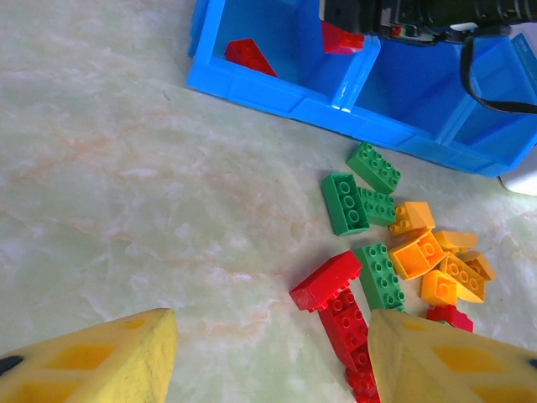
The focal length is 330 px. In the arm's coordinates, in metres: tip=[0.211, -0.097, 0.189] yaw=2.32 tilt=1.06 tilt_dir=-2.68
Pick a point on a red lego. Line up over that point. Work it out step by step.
Red lego: pixel (312, 294)
Where the gripper would land: (162, 341)
Error right in the image ≈ 0.109 m
Error up in the image ≈ 0.039 m
Image right, in the arm's axes = (cos(yaw), sin(yaw)) = (cos(2.32), sin(2.32)) = (-0.681, 0.732)
Image up, in the arm's axes = (-sin(yaw), cos(yaw)) = (-0.732, -0.681)
Move = error right × image right + error up × image up = 0.109 × (-0.681, 0.732) + 0.039 × (-0.732, -0.681) = (-0.103, 0.053) m
Target = tip + move = (0.211, -0.097) + (-0.103, 0.053) = (0.108, -0.044) m
Length of the move = √((-0.103)² + 0.053²) = 0.116 m
Lined up to begin with (within 0.02 m)? 0.116 ≥ 0.02, so no
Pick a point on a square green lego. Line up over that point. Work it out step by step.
Square green lego: pixel (338, 186)
Where the gripper would land: (162, 341)
Error right in the image ≈ 0.152 m
Error up in the image ≈ 0.156 m
Image right, in the arm's axes = (cos(yaw), sin(yaw)) = (cos(2.32), sin(2.32)) = (-0.681, 0.732)
Image up, in the arm's axes = (-sin(yaw), cos(yaw)) = (-0.732, -0.681)
Move = error right × image right + error up × image up = 0.152 × (-0.681, 0.732) + 0.156 × (-0.732, -0.681) = (-0.218, 0.005) m
Target = tip + move = (0.211, -0.097) + (-0.218, 0.005) = (-0.007, -0.092) m
Length of the move = √((-0.218)² + 0.005²) = 0.218 m
Lined up to begin with (within 0.02 m)? 0.218 ≥ 0.02, so no
